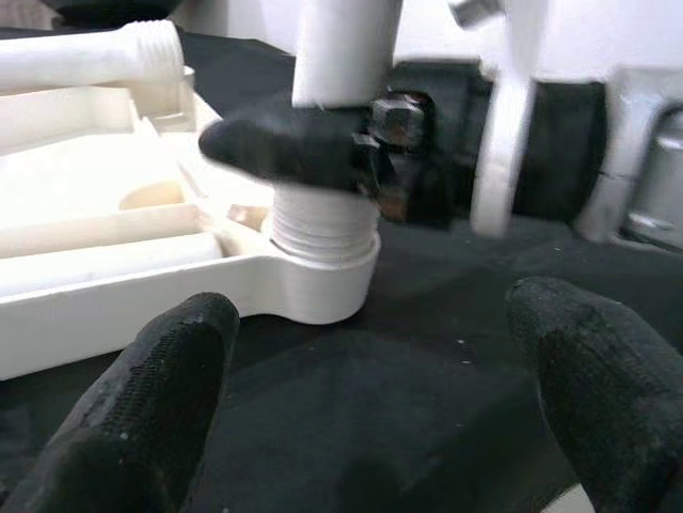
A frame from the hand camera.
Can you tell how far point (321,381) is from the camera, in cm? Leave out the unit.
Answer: 19.0
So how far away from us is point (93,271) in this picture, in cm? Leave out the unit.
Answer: 17.5
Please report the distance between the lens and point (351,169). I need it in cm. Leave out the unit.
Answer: 14.8
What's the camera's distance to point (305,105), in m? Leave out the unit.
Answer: 0.157
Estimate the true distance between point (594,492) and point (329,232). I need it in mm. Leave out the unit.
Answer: 135
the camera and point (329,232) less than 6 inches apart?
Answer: no
